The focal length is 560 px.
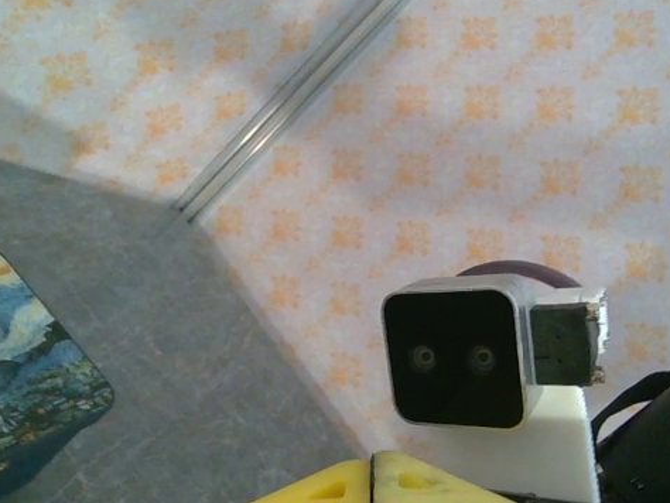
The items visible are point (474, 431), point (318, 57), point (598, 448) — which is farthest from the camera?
point (318, 57)

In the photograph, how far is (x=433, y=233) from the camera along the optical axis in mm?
722

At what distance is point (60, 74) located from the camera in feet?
1.91

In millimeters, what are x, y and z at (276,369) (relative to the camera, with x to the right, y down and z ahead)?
(-70, 143, 673)

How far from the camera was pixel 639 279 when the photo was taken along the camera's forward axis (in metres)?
0.62

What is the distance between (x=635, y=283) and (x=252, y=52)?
0.55m

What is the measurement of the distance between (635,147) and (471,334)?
0.60 meters

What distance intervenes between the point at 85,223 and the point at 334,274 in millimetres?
317

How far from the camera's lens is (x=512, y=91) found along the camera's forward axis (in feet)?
2.31

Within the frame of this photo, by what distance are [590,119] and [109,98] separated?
560 millimetres

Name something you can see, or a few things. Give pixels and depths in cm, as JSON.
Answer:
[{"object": "blue box", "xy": [0, 348], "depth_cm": 29.2}]

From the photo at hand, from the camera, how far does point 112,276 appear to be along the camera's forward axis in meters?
0.56

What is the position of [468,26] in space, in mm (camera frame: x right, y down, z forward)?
(177, -297, 735)

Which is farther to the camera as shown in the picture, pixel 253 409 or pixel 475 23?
pixel 475 23

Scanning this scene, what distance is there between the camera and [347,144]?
30.92 inches

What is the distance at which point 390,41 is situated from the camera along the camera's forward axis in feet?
2.55

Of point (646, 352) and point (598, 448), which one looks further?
point (646, 352)

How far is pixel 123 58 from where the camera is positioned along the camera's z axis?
2.020ft
